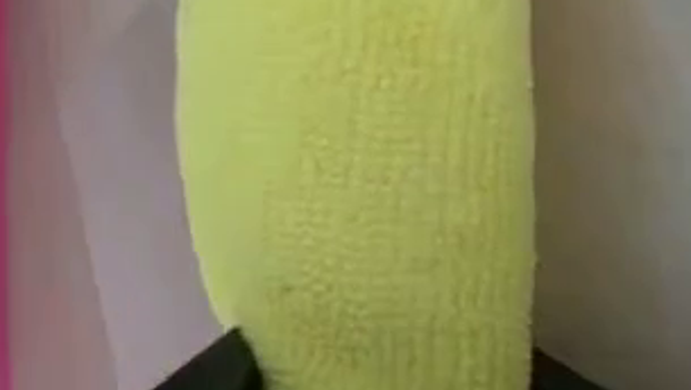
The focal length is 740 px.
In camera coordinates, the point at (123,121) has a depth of 16.3 cm.
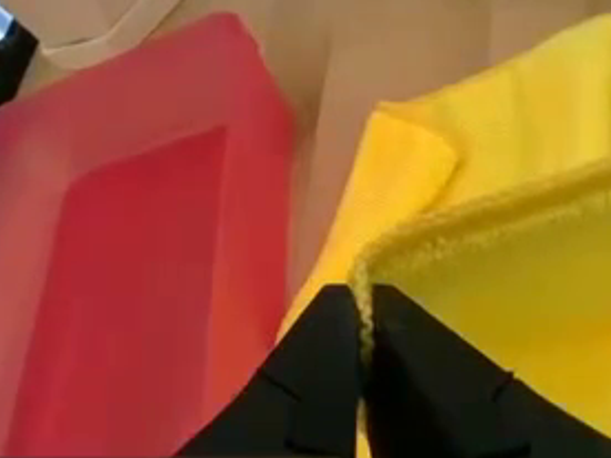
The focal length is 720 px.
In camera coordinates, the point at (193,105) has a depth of 41.2 cm.
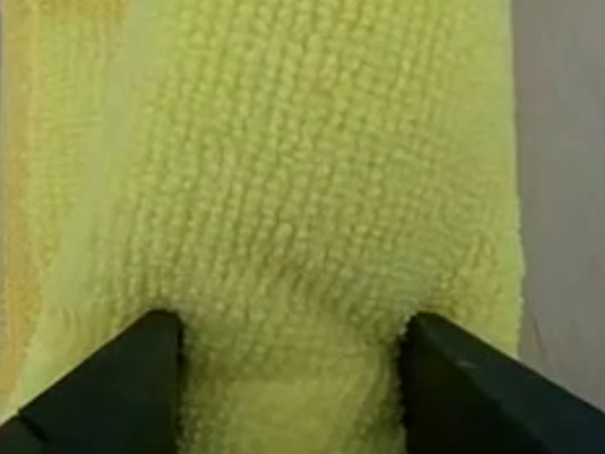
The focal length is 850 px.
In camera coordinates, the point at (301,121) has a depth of 10.2 cm.
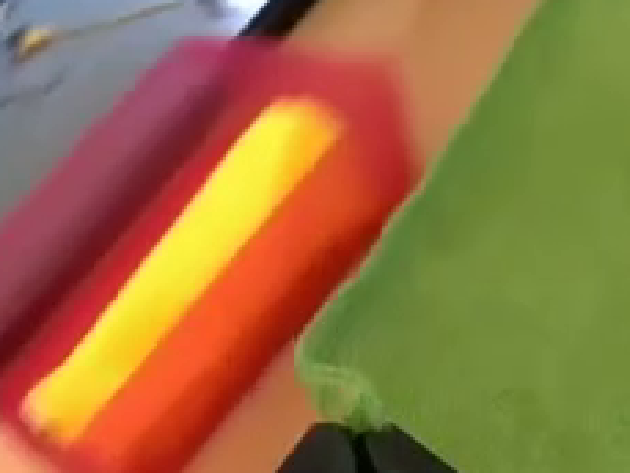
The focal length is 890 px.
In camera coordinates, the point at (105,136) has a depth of 54.3 cm.
